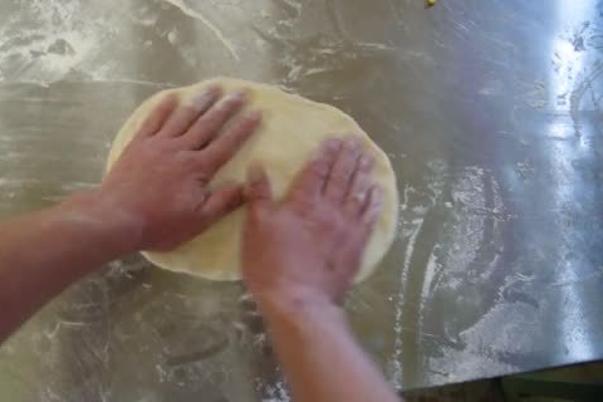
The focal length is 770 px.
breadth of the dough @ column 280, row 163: 11 inches
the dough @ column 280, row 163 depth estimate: 31 inches
